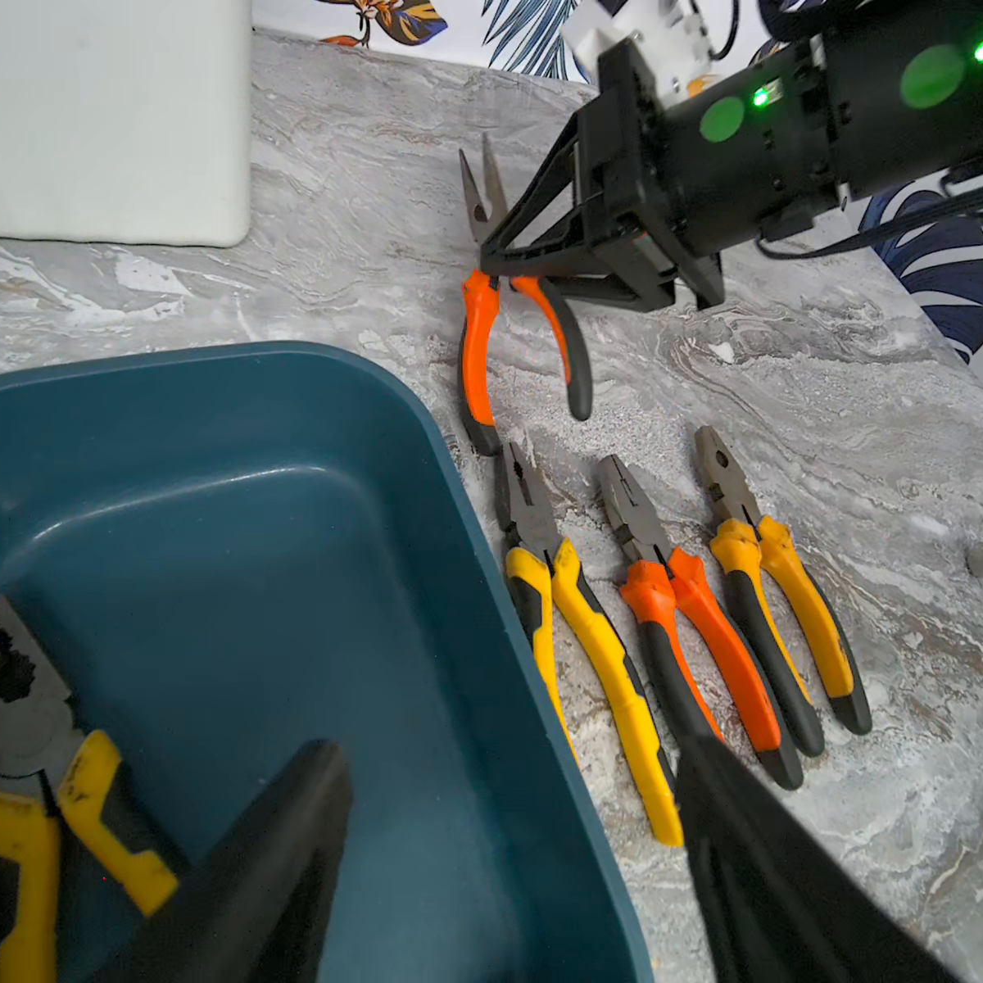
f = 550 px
The gripper needs to line up with the yellow pliers near (59, 772); what side-to-side move does that take? No need to be exact. Write numbers in words.

Left: thirteen centimetres.

If the gripper moves 2 centimetres in the direction it points, is it still short of the yellow pliers near (59, 772), or not?

Yes.

